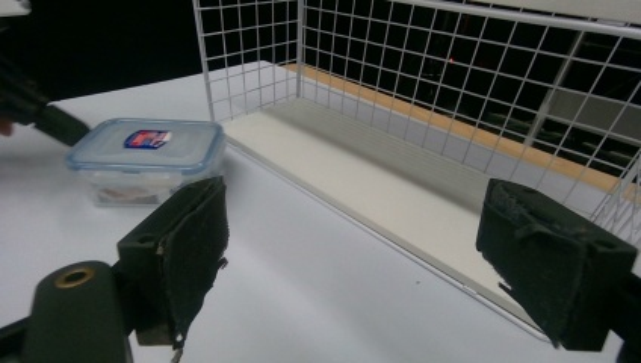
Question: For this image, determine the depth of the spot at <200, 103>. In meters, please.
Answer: 0.504m

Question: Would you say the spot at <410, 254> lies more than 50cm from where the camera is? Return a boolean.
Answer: false

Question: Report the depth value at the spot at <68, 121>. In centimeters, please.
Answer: 31.1cm

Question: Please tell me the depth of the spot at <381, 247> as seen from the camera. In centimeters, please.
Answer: 28.7cm

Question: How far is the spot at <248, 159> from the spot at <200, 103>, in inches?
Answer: 7.2in

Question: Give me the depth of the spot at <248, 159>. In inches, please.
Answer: 15.2in

